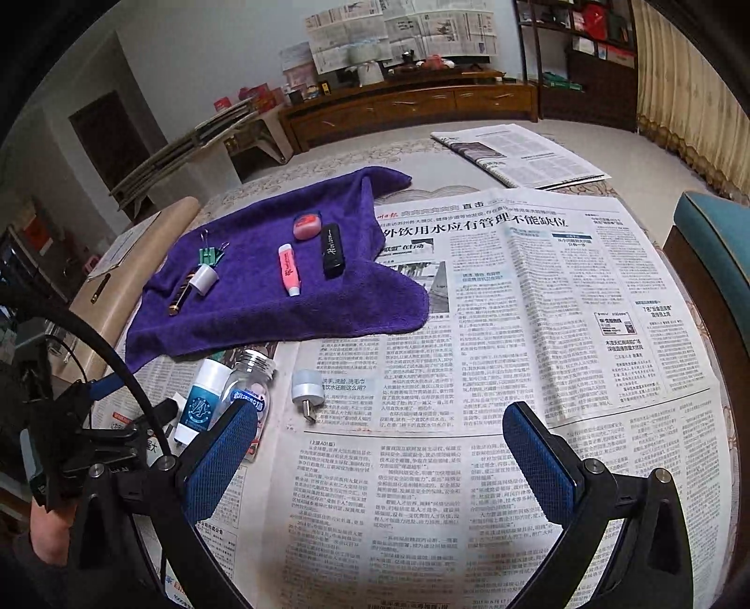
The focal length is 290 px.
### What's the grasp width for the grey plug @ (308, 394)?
23mm

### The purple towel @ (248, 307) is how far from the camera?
230mm

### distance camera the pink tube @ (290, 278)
273mm

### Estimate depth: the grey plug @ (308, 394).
188mm

